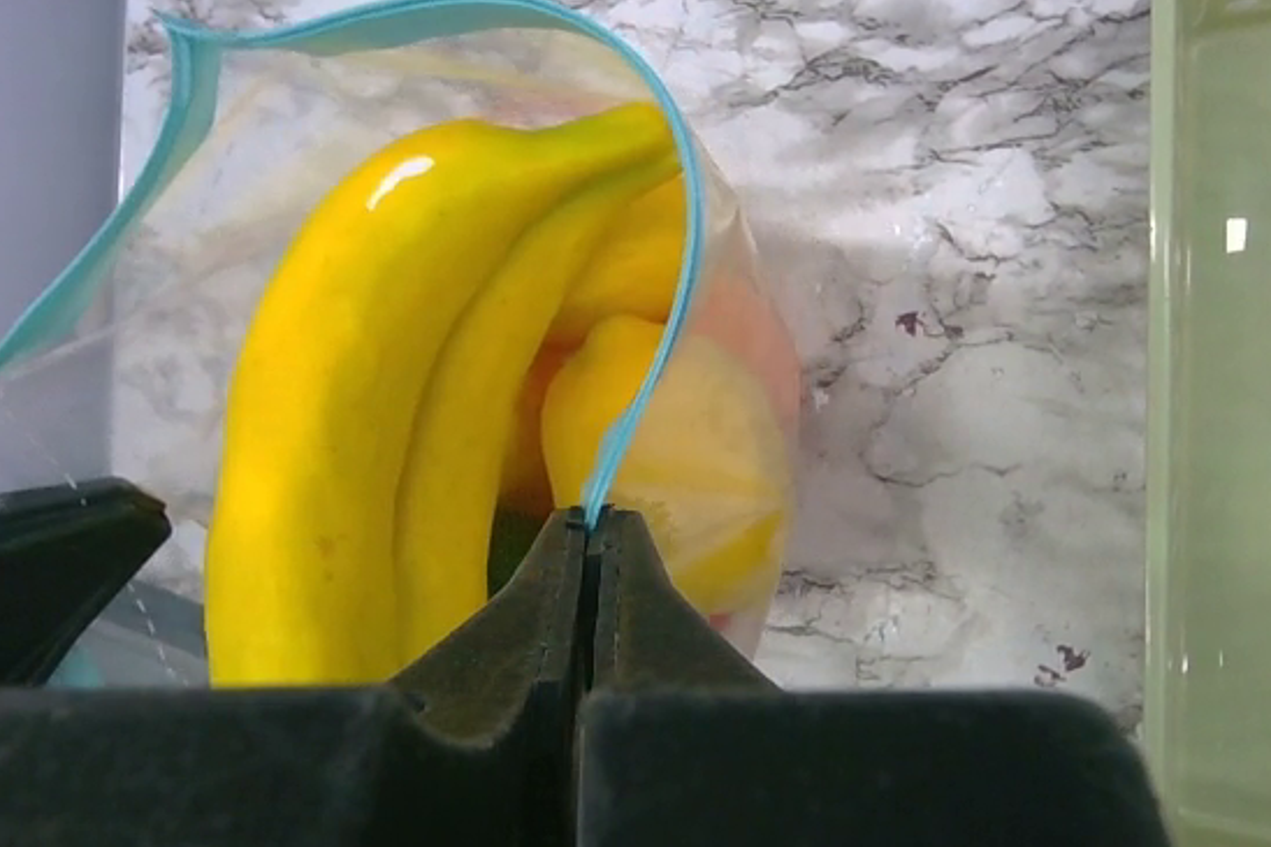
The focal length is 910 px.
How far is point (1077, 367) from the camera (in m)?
0.322
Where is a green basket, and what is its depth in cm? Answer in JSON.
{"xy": [1262, 444], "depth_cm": 29.4}
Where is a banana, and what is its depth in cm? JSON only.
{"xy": [467, 409], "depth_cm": 19.5}
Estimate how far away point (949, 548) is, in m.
0.347
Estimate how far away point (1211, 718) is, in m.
0.304
